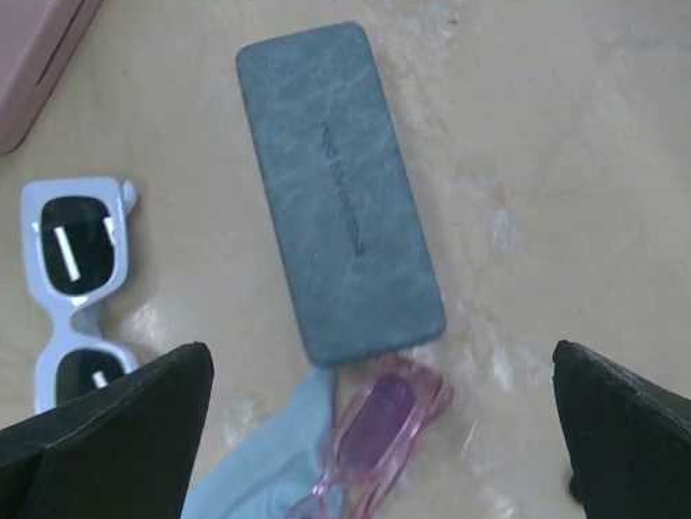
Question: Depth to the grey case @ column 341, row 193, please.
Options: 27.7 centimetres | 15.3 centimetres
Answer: 27.7 centimetres

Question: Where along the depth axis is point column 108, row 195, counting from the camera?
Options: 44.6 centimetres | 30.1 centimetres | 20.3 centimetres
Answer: 30.1 centimetres

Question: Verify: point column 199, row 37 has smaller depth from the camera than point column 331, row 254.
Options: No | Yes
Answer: No

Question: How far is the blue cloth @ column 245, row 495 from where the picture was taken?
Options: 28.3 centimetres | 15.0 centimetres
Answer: 28.3 centimetres

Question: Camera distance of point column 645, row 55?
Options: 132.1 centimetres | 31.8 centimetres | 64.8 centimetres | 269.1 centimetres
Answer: 31.8 centimetres

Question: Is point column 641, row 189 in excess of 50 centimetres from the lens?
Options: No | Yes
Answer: No

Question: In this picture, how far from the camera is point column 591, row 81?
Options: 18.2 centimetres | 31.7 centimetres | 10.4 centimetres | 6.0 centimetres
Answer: 31.7 centimetres

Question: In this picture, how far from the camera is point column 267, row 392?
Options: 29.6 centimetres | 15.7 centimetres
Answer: 29.6 centimetres

